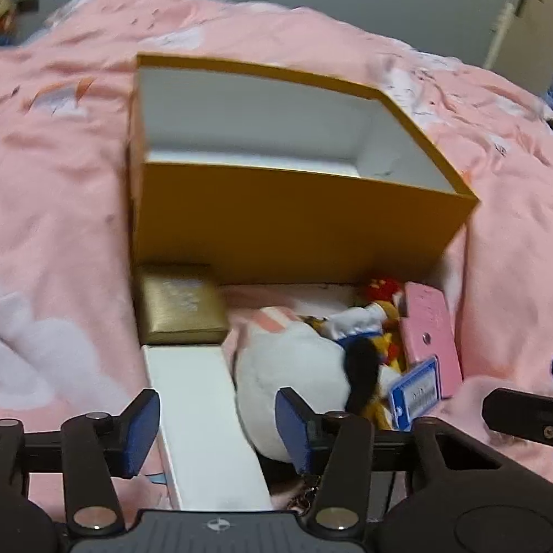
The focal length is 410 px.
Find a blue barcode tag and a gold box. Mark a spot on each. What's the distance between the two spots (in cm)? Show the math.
Blue barcode tag: at (414, 395), depth ≈ 27.1 cm
Gold box: at (181, 309), depth ≈ 30.0 cm
Difference in the image plane ≈ 18.1 cm
Depth difference = 30.0 - 27.1 = 2.9 cm
Total distance = √(difference in the image plane² + depth difference²) = √(18.1² + 2.9²) = 18.3 cm
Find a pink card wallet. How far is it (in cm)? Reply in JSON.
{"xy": [430, 334], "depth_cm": 32.5}
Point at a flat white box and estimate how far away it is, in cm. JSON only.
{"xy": [202, 416], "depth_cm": 26.9}
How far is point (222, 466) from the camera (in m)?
0.249
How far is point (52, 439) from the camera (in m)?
0.093
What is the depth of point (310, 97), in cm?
43.7
